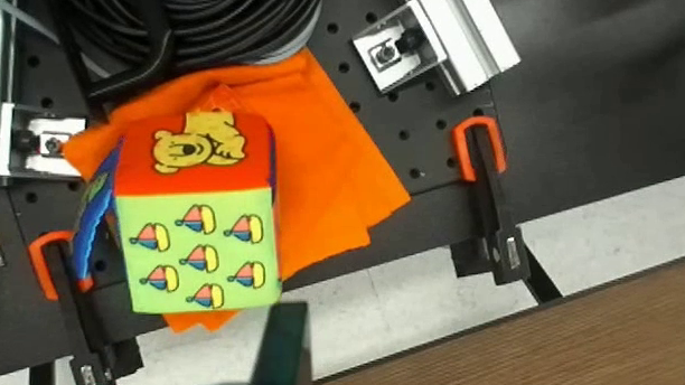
**From the camera's viewpoint, is the soft toy cube at pixel x=198, y=218 closer in than the point at x=71, y=255?**
yes

**Find which of the point at x=142, y=0 and the point at x=409, y=206 lies farther from the camera.**
In this photo, of the point at x=142, y=0 and the point at x=409, y=206, the more distant one is the point at x=409, y=206.

**What is the distance between the camera and the point at x=420, y=166, in centimeters? A rough figure will do.**
The point at x=420, y=166 lies at roughly 54cm from the camera.

